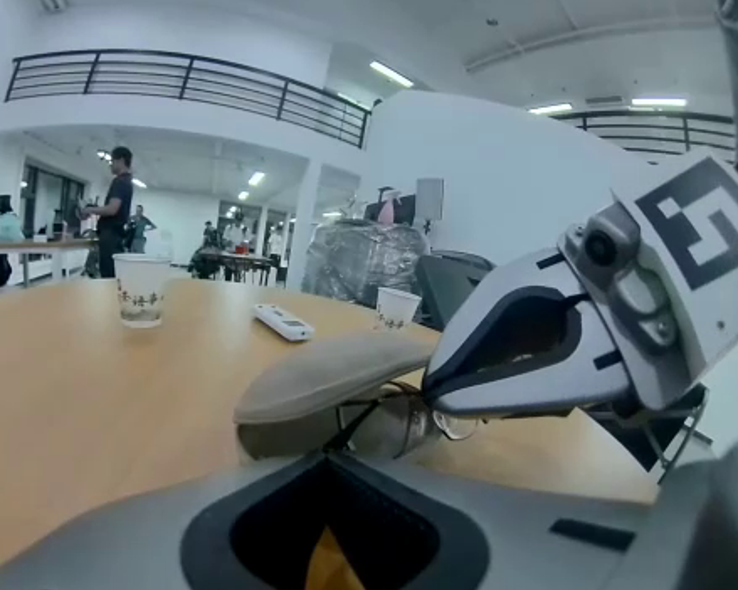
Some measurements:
Q: Tell me the distance between point x=521, y=143 and point x=394, y=140. (in m) Number only.
A: 1.69
Q: the depth at point x=259, y=170? (in m) Number only.
A: 4.03
Q: How far is point x=306, y=167 from where the picture was taken? (in m) Number only.
A: 3.62
